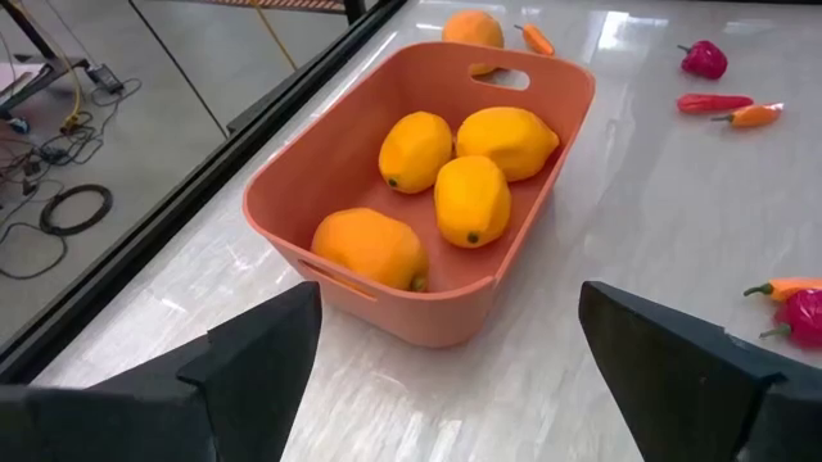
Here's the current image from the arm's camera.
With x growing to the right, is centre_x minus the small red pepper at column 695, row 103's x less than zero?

Yes

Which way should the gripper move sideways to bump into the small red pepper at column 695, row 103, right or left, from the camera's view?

Right

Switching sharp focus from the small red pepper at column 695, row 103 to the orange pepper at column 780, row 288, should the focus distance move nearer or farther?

Nearer

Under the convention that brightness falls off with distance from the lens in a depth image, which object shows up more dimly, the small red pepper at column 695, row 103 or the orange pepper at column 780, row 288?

The small red pepper

